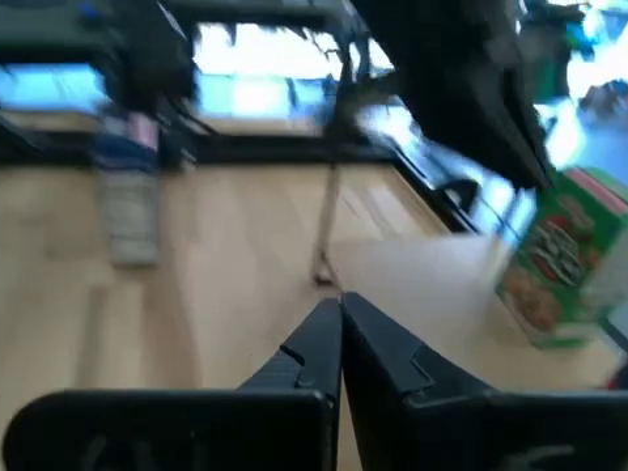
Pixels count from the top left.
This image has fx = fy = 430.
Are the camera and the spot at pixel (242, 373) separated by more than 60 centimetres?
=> No.
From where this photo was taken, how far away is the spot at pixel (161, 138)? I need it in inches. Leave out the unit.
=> 21.2
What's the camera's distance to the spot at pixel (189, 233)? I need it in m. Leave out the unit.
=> 0.452
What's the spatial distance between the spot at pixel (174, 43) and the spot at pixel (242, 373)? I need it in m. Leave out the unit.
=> 0.367
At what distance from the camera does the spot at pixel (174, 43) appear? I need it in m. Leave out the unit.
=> 0.468
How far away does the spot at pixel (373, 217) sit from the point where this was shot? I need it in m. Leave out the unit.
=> 0.532
